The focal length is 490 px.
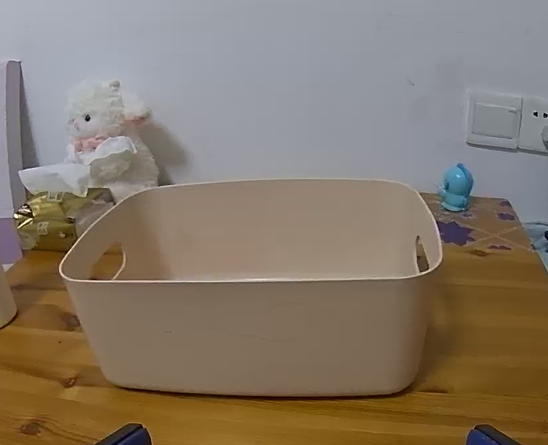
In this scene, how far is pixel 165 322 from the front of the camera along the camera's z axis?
1.145 feet

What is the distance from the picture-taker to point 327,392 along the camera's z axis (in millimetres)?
366

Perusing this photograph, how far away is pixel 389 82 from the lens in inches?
29.34

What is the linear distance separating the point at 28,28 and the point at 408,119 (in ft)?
2.32

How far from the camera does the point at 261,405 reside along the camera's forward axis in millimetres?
377

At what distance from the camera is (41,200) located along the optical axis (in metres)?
0.72

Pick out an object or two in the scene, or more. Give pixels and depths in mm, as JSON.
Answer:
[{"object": "wall socket", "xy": [517, 123], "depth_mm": 719}, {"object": "small blue toy", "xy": [456, 187], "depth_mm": 704}]

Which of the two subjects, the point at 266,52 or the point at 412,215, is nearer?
the point at 412,215

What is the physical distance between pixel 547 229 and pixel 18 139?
0.98m

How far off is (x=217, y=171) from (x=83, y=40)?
351 mm

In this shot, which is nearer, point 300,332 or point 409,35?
point 300,332

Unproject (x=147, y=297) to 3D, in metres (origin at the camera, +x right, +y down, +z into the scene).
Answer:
(-0.090, 0.051, 0.339)

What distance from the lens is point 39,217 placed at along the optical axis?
70.1cm

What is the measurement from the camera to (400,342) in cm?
34.1

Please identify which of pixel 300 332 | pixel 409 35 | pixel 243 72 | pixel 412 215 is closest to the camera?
pixel 300 332

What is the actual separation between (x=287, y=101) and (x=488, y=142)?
0.33 m

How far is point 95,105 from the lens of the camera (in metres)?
0.74

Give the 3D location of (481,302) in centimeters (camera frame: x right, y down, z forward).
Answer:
(22.2, 8.1, 49.0)
